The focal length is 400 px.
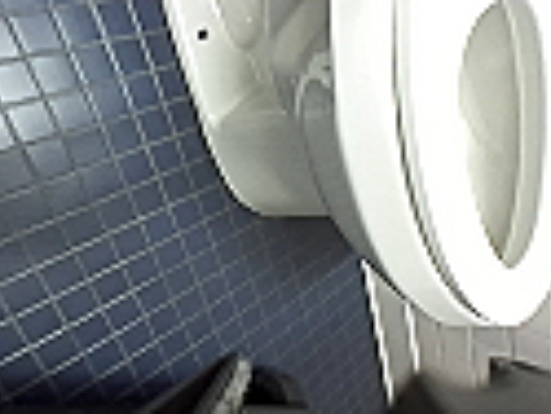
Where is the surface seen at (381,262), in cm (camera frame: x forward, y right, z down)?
(41.1, 11.2, 5.8)

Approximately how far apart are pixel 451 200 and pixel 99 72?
1.724 ft

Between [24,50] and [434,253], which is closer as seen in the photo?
[434,253]

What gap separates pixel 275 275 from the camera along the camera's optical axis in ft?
2.765

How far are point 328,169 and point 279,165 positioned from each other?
23.1 centimetres

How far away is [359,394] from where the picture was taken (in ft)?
3.505

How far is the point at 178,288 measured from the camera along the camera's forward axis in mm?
708

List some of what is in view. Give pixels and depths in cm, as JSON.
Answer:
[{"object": "toilet", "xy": [284, 165], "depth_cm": 61.7}]

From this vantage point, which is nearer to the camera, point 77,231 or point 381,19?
point 381,19

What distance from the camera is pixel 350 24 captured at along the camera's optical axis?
12.35 inches

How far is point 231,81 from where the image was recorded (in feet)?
2.300

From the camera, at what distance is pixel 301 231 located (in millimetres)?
876

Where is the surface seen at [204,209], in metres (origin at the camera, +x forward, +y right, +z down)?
(0.725, -0.128, 0.004)

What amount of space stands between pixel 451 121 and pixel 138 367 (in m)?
0.621

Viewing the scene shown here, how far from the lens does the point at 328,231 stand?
92.8 cm

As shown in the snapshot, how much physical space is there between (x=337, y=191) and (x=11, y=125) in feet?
1.478

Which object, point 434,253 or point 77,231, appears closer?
point 434,253

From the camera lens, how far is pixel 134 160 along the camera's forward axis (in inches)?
25.27
